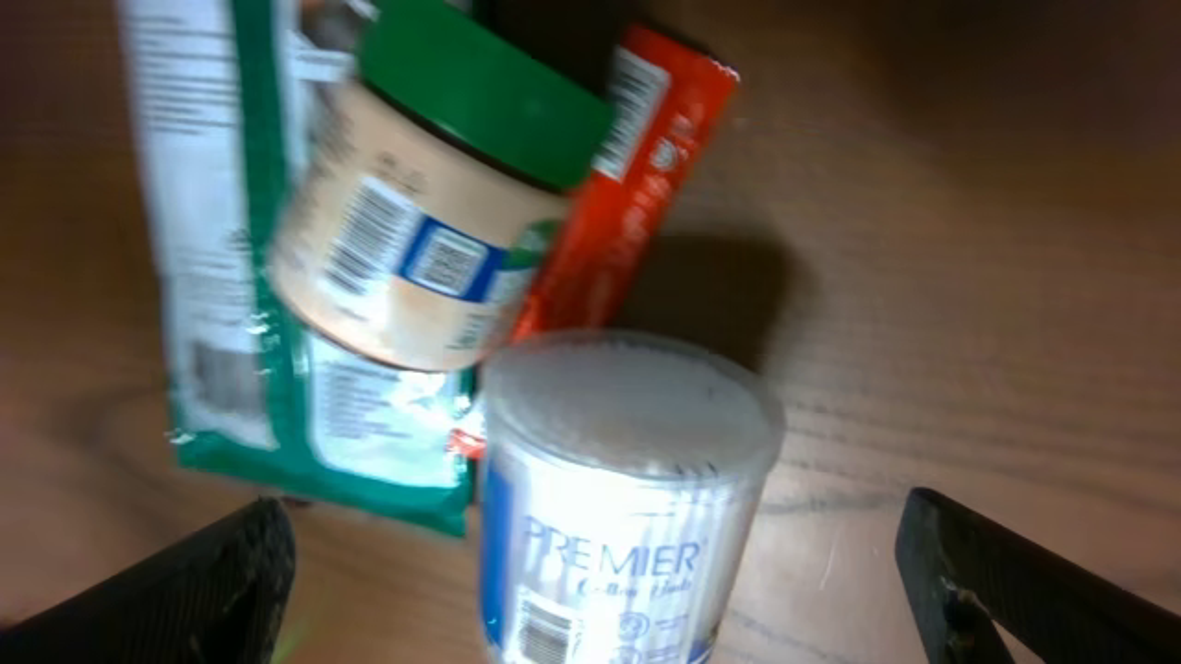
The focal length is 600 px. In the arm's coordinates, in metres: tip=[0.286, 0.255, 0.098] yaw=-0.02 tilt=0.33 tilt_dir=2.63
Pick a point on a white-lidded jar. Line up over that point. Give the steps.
White-lidded jar: at (637, 425)
Going straight down, the gripper lands at: (652, 411)
Error right in the image ≈ -0.003 m
Error up in the image ≈ -0.002 m
Image right, in the arm's axes = (cos(yaw), sin(yaw)) = (cos(-0.02), sin(-0.02)) = (1.000, -0.020)
Image up, in the arm's axes = (-sin(yaw), cos(yaw)) = (0.020, 1.000)
Move = error right × image right + error up × image up = -0.003 × (1.000, -0.020) + (-0.002) × (0.020, 1.000) = (-0.003, -0.002) m
New position = tip + move = (0.286, 0.255) + (-0.003, -0.002) = (0.283, 0.253) m
Length of the move = √((-0.003)² + (-0.002)²) = 0.004 m
Lined up already (within 0.02 m)? 0.004 < 0.02, so yes
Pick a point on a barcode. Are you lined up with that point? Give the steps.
Barcode: at (637, 89)
Going straight down, the gripper lands at: (652, 411)
Error right in the image ≈ -0.015 m
Error up in the image ≈ 0.079 m
Image right, in the arm's axes = (cos(yaw), sin(yaw)) = (cos(-0.02), sin(-0.02)) = (1.000, -0.020)
Image up, in the arm's axes = (-sin(yaw), cos(yaw)) = (0.020, 1.000)
Move = error right × image right + error up × image up = -0.015 × (1.000, -0.020) + 0.079 × (0.020, 1.000) = (-0.013, 0.079) m
New position = tip + move = (0.286, 0.255) + (-0.013, 0.079) = (0.273, 0.334) m
Length of the move = √((-0.013)² + 0.079²) = 0.080 m
Lined up (within 0.02 m)? 0.080 ≥ 0.02, so no
